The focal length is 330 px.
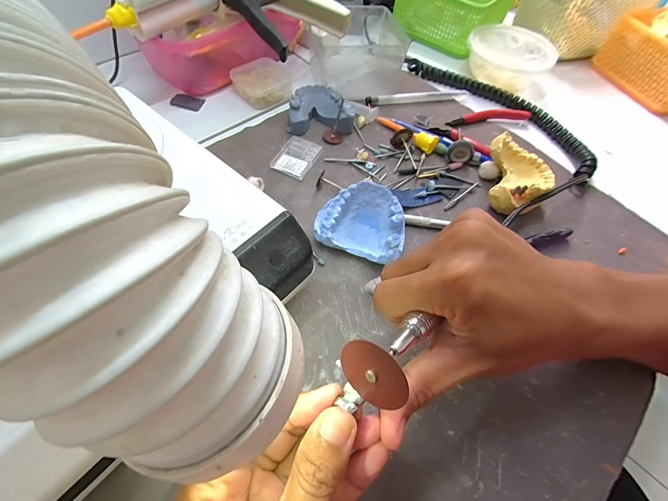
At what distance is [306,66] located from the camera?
16.35 inches

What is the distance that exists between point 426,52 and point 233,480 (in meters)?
0.527

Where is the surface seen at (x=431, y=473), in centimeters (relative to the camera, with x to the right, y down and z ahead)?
(5.7, 13.1, 19.3)

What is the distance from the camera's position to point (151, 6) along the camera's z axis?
11.16 inches

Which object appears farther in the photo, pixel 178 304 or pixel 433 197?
pixel 433 197

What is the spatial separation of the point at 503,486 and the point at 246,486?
5.84 inches

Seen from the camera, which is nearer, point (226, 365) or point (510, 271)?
point (226, 365)

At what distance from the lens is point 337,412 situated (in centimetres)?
13.9

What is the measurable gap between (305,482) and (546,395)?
0.589ft

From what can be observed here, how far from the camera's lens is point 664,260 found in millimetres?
291

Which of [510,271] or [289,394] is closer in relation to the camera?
[289,394]

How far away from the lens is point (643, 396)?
226mm

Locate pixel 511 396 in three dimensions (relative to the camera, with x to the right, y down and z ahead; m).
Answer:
(0.117, 0.096, 0.218)

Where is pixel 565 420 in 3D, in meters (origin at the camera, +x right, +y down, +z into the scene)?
(0.150, 0.110, 0.213)

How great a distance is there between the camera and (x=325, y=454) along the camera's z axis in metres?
0.134

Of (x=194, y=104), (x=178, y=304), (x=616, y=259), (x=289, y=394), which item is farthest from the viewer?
(x=194, y=104)

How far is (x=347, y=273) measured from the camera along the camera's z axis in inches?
10.21

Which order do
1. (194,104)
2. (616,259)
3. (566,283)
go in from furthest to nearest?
(194,104) → (616,259) → (566,283)

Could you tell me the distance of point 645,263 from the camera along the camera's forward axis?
0.290 metres

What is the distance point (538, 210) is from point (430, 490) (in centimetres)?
25.3

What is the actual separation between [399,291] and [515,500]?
143mm

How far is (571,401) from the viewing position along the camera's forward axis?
221 millimetres

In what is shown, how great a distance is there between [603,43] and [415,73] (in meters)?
0.269
